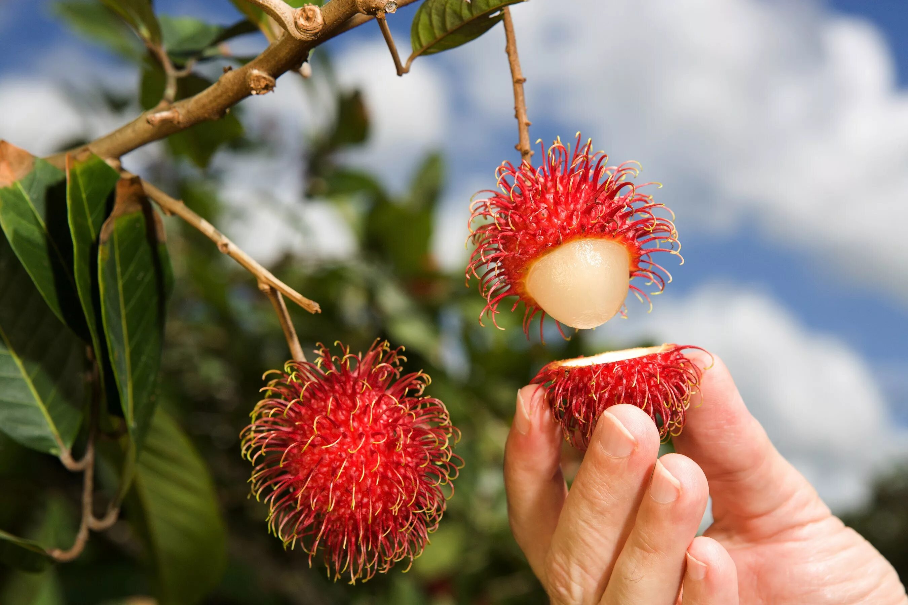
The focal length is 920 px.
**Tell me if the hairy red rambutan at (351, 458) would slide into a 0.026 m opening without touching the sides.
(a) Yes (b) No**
(b)

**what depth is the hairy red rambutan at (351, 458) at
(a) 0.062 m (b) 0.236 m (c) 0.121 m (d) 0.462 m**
(b)

